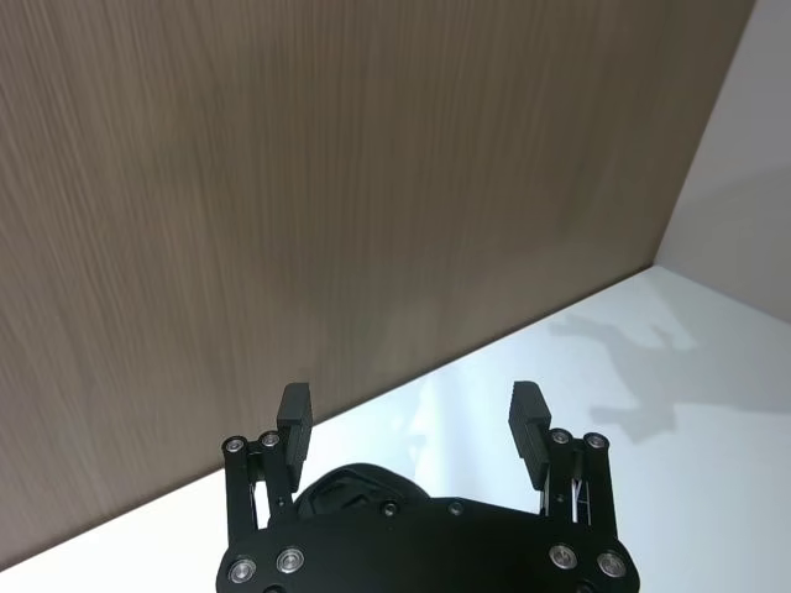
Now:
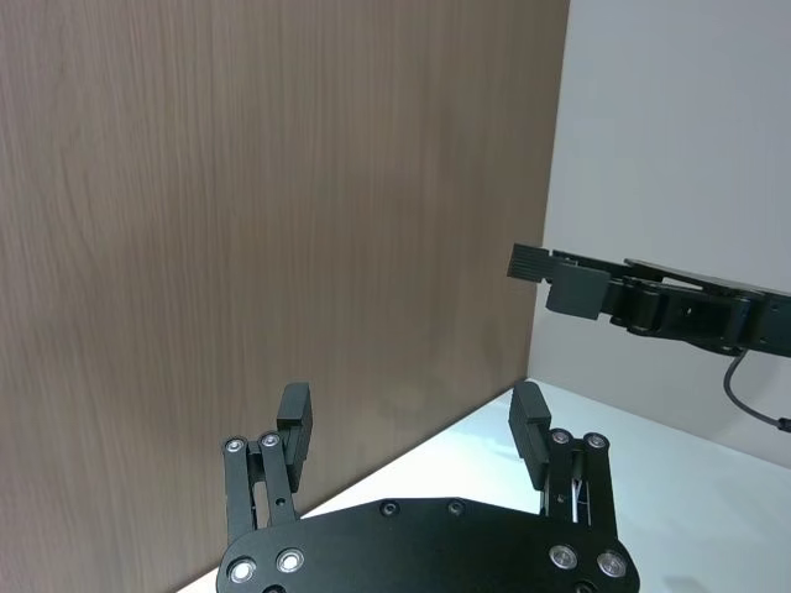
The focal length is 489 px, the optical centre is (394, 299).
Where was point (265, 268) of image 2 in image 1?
[403, 103]
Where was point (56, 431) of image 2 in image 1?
[177, 270]
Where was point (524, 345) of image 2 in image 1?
[657, 230]
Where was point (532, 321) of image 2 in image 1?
[673, 204]
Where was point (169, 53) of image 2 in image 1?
out of view
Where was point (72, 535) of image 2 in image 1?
[194, 374]
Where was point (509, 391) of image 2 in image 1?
[629, 279]
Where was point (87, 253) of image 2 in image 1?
[207, 60]
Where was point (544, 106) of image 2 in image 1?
out of view
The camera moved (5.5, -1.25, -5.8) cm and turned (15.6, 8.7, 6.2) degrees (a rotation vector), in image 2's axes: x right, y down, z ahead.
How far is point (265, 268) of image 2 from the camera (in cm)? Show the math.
In image 1: (403, 103)
Lens distortion: small
With the camera's turn undone = (403, 103) rotated by (-15.6, -8.7, -6.2) degrees = (317, 248)
Shift in x = 317 - 265 = 52 px
Pixels from centre = 317 - 394 = -77 px
Depth = (focal length × move right - pixels from centre × move ahead) / shift = (489 × 5.5 - (-77) × (-5.8)) / 52 = (2689.5 - 446.6) / 52 = 2242.9 / 52 = 43.1 cm
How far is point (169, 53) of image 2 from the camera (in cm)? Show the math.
In image 1: out of view, so can't triangulate
Depth ≈ 32.9 cm
